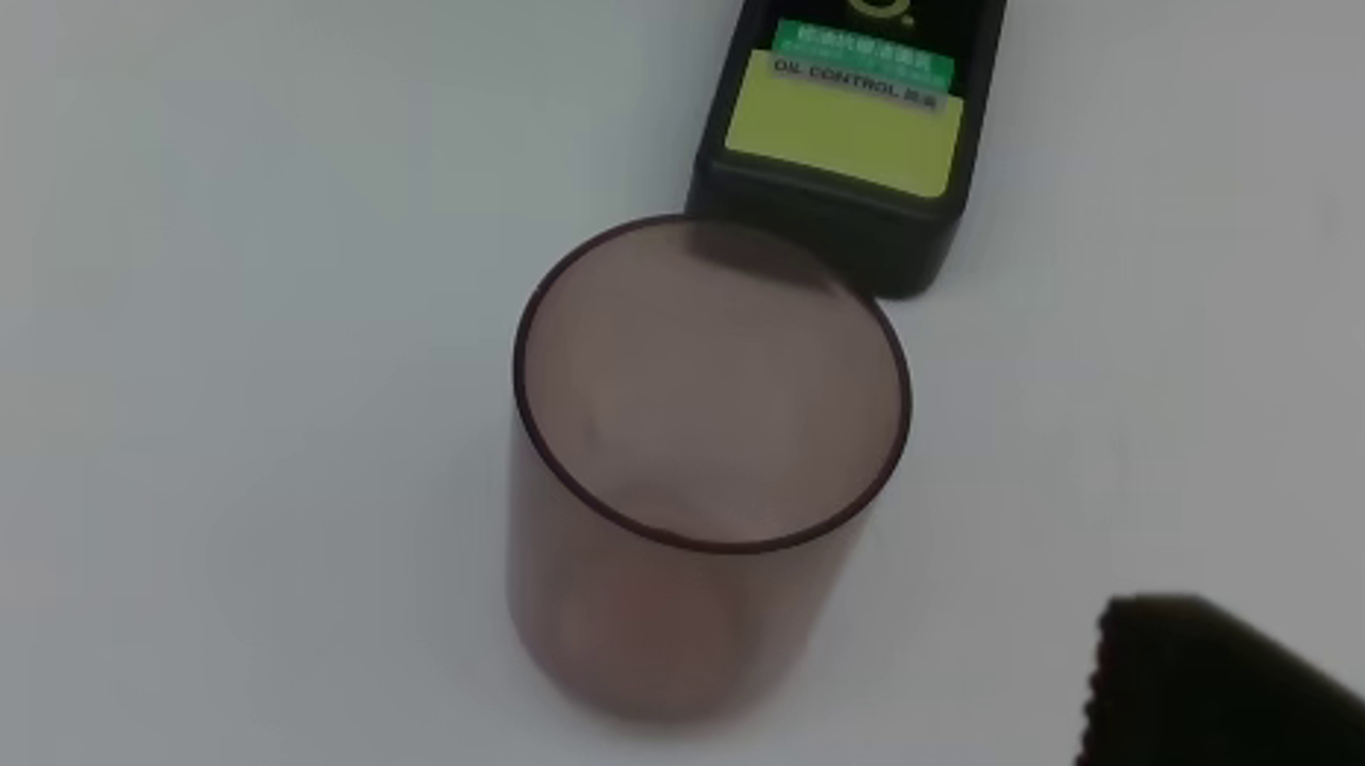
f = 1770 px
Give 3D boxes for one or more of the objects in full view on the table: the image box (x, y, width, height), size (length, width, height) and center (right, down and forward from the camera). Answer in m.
- translucent brown cup: [508, 217, 405, 505]; [0.069, 0.066, 0.106]; [-0.002, 0.025, 0.356] m

